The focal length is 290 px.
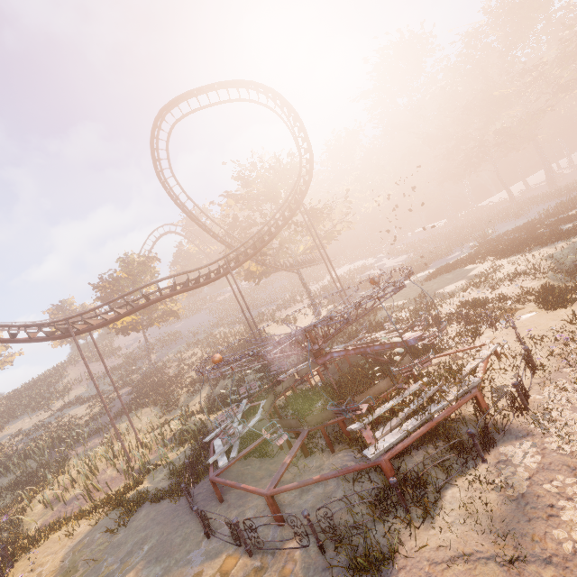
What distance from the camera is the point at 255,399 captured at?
19.4 meters

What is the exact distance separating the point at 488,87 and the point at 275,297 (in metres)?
52.9

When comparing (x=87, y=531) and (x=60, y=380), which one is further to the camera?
(x=60, y=380)

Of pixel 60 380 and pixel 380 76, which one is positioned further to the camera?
pixel 380 76

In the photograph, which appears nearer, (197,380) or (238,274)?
(197,380)

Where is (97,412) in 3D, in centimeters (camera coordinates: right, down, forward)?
(-2039, 1325, 3084)

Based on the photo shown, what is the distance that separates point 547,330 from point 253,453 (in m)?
12.2

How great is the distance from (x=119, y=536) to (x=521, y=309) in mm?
18459

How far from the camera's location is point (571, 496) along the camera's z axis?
15.7 ft

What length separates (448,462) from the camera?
261 inches

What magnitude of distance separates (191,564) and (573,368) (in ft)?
37.2

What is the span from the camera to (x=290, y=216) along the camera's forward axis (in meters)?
23.7

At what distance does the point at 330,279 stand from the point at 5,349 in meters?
56.1

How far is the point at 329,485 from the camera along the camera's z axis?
7906 millimetres

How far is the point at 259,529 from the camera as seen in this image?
25.1ft

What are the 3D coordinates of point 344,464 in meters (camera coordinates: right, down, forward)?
(1.61, 5.05, 8.27)

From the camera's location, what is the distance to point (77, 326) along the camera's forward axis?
18.1 metres

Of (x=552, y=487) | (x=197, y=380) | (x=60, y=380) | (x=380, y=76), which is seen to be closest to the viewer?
(x=552, y=487)

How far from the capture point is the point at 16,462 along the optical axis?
930 inches

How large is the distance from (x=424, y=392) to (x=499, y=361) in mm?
3314

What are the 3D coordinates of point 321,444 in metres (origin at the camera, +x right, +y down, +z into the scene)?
(1.14, 5.37, 9.95)

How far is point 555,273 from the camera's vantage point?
590 inches

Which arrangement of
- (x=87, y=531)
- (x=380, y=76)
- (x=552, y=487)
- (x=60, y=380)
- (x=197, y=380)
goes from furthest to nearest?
(x=380, y=76)
(x=60, y=380)
(x=197, y=380)
(x=87, y=531)
(x=552, y=487)
